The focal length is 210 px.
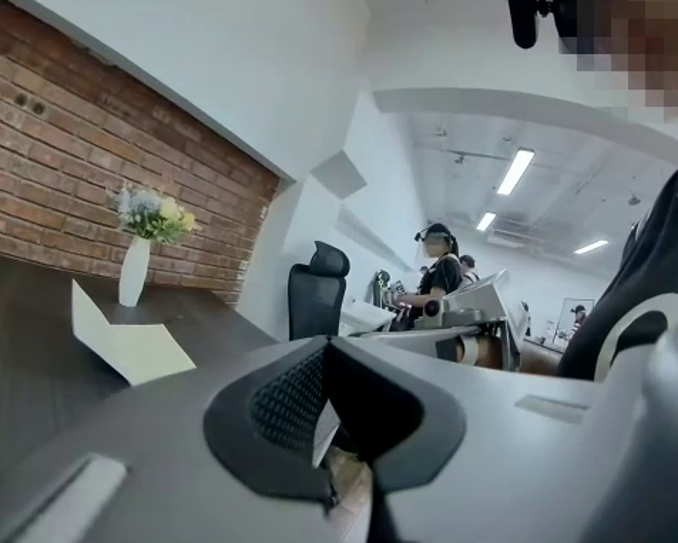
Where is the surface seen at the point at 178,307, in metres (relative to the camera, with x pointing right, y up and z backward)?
(-0.540, -0.138, -0.629)

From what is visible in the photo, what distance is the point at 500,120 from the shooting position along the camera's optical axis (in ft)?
5.873

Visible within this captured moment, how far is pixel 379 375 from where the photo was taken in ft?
0.269

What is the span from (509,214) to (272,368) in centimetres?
568.5

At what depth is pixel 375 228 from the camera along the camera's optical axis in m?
2.173

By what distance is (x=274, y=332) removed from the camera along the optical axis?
1.150m

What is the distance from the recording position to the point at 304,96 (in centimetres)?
84.4

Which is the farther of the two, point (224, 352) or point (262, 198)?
point (262, 198)

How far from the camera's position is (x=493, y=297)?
17.2 cm

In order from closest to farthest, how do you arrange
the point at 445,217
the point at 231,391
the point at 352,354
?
the point at 231,391
the point at 352,354
the point at 445,217

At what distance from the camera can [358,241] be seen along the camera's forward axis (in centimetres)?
240.9

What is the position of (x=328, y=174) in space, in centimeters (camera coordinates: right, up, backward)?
(-5.4, 52.4, -108.8)

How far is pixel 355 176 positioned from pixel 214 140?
76.4 cm

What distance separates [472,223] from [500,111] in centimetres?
503.6

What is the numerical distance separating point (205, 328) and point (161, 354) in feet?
0.691

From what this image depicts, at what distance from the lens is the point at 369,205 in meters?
1.908

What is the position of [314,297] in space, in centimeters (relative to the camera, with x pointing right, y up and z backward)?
(-12.4, -13.1, -108.5)

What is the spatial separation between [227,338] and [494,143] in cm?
341.0

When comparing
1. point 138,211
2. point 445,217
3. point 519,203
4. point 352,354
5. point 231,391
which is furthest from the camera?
point 445,217

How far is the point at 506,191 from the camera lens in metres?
2.722

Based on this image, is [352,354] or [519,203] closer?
[352,354]

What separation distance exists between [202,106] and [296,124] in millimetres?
480
